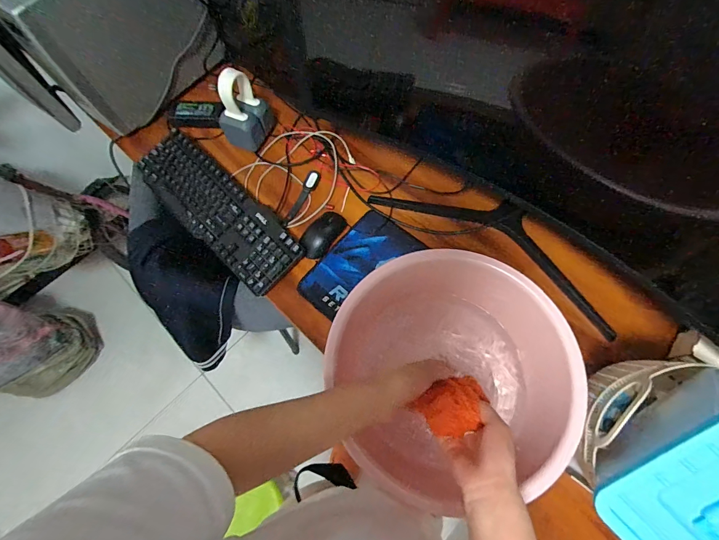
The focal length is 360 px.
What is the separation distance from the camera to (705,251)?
0.557m

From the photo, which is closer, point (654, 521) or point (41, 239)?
point (654, 521)

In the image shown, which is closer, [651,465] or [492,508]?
[492,508]

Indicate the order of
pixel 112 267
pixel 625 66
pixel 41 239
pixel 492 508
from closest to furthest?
1. pixel 492 508
2. pixel 625 66
3. pixel 41 239
4. pixel 112 267

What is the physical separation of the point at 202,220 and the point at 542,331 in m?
0.668

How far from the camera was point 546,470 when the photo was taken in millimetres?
451

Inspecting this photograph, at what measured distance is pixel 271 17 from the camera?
2.723 ft

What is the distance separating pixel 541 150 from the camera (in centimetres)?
71.1

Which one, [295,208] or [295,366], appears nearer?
[295,208]

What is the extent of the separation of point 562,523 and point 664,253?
461mm

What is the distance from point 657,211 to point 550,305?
0.278 m

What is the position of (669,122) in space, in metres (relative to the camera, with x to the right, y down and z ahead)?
(0.490, -0.232, 0.573)

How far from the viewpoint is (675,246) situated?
0.590 m

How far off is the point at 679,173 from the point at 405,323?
0.494 m

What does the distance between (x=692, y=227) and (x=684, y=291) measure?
10.2 cm

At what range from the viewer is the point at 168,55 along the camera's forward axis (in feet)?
2.986

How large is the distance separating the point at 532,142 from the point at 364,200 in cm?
35.5

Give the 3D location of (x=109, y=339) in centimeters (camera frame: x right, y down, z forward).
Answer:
(-102.2, 28.3, 148.1)

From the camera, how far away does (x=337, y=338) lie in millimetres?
532

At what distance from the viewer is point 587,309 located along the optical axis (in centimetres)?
65.7

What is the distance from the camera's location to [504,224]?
0.745 m

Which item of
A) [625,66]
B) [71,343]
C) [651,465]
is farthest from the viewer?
[71,343]

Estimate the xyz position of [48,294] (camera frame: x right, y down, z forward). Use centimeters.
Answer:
(-156.6, 12.2, 182.5)
